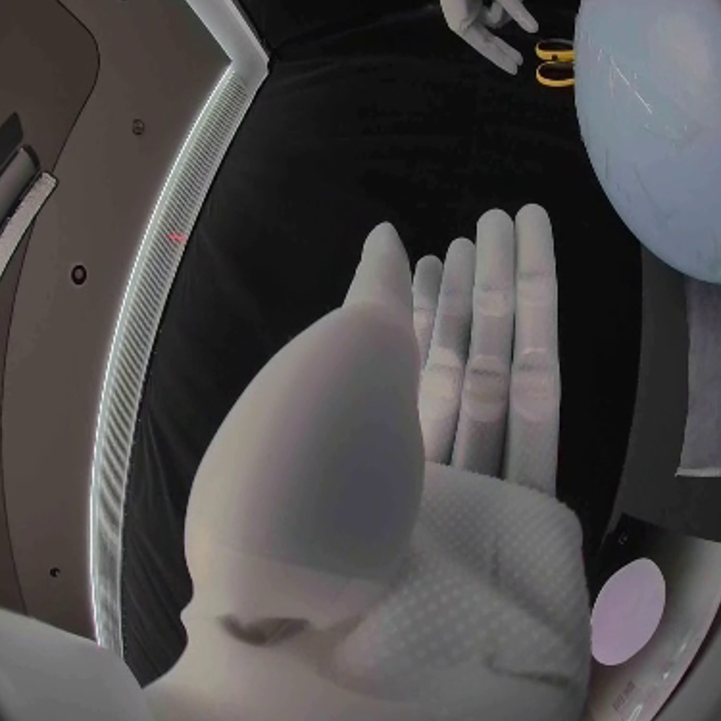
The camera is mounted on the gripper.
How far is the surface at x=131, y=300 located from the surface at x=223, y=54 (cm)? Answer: 116.6
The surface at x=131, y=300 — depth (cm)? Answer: 96.4
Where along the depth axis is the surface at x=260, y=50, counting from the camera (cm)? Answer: 102.5
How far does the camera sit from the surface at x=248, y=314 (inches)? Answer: 34.4
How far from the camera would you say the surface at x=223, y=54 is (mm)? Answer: 886
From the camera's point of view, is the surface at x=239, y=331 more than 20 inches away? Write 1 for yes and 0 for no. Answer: 1
